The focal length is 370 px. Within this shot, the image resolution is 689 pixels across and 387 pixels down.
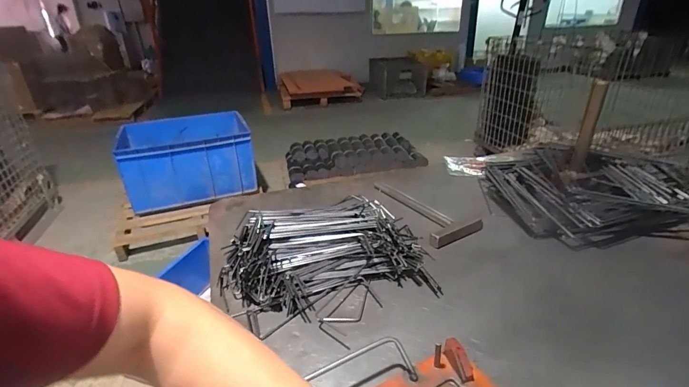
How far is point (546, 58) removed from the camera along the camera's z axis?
2086 millimetres

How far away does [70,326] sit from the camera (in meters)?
0.231

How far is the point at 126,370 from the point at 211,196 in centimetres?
182.6

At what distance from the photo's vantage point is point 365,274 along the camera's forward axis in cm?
56.3

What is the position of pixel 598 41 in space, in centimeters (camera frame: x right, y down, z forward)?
(145.9, -87.5, 214.9)

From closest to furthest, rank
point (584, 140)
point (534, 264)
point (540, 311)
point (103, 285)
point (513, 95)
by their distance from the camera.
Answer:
point (103, 285), point (540, 311), point (534, 264), point (584, 140), point (513, 95)

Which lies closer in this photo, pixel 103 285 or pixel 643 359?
pixel 103 285

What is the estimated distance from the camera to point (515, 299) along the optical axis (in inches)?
19.96

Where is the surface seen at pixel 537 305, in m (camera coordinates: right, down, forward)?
(0.256, 0.149, 0.497)

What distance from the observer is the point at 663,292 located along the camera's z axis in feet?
1.650

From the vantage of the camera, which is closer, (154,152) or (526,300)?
(526,300)

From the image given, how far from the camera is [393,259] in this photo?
1.846ft

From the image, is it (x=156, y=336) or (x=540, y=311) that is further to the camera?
(x=540, y=311)

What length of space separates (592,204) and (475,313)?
29.9cm

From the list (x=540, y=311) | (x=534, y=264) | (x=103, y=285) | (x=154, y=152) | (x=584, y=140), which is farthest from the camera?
(x=154, y=152)

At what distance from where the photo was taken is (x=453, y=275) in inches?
22.55

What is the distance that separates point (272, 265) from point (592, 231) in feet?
1.719

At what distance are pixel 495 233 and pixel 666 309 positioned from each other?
0.245 meters

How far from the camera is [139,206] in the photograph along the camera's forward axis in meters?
1.959

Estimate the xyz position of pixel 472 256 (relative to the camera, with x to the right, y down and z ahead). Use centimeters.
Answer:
(20.8, 10.2, 60.9)

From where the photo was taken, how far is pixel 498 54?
2.340 meters

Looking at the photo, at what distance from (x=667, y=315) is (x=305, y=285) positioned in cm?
46.7

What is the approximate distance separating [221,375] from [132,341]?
0.228ft
